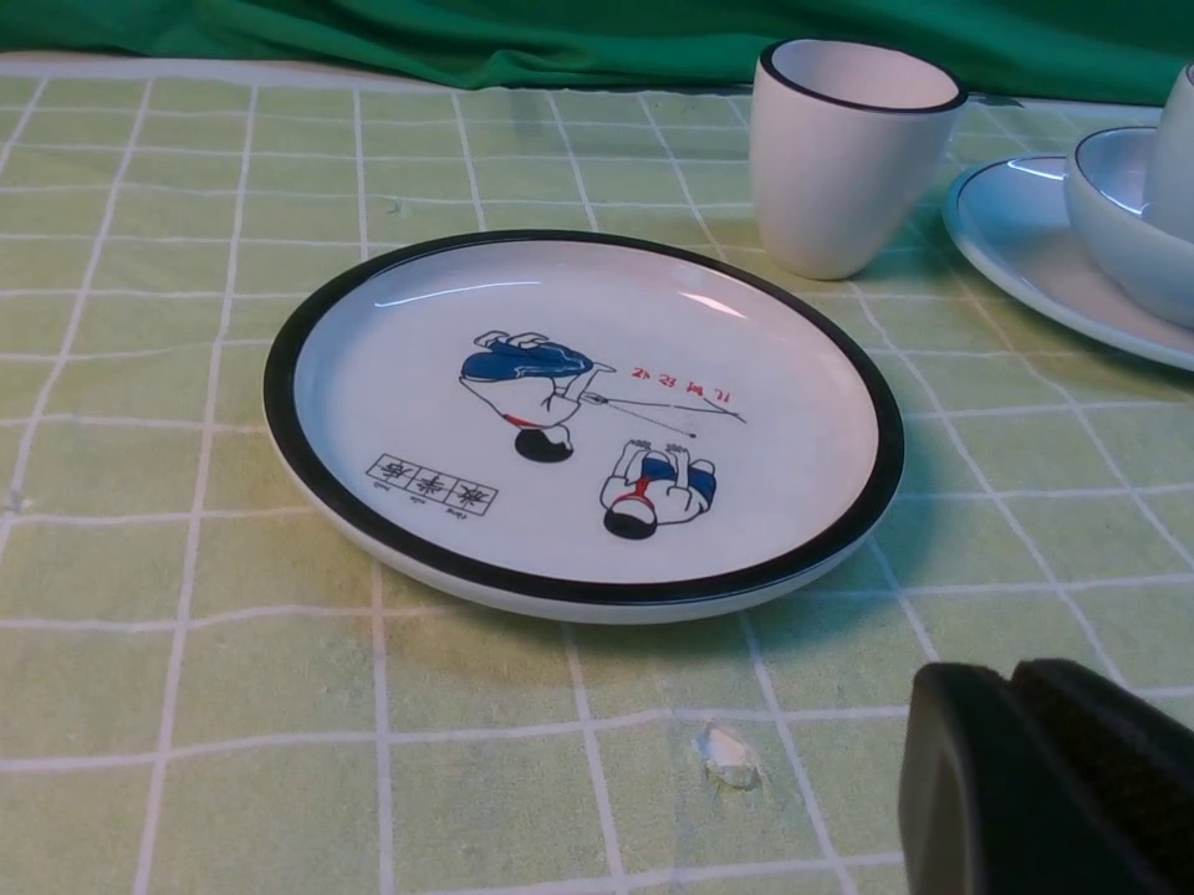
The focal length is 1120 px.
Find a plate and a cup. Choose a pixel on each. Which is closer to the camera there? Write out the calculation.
Plate: pixel (582, 424), depth ≈ 34.7 cm
Cup: pixel (874, 141), depth ≈ 39.2 cm
Comparison: 34.7 < 39.2
Answer: plate
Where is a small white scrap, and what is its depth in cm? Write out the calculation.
Pixel: (731, 762)
Opposite edges: (696, 742), (760, 776)
Size in pixels = √((760 - 696)² + (776 - 742)²) = 72 px
Real size ≈ 1.6 cm
Distance = focal length × real size / size in pixels = 1120 × 1.6 / 72 = 24.9 cm
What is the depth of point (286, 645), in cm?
27.3
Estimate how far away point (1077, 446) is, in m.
0.375
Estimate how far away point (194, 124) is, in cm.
50.1
